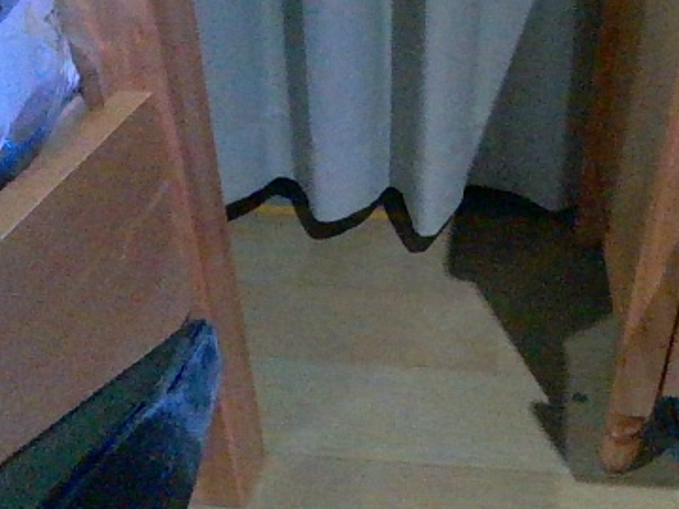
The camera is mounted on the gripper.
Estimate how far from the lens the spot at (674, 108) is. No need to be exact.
Approx. 51cm

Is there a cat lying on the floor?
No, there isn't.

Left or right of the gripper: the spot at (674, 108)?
Right

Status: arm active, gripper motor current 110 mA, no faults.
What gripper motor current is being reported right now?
110 mA

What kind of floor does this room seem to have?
The floor is made of light, wood-look planks.

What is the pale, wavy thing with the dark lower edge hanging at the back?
A curtain

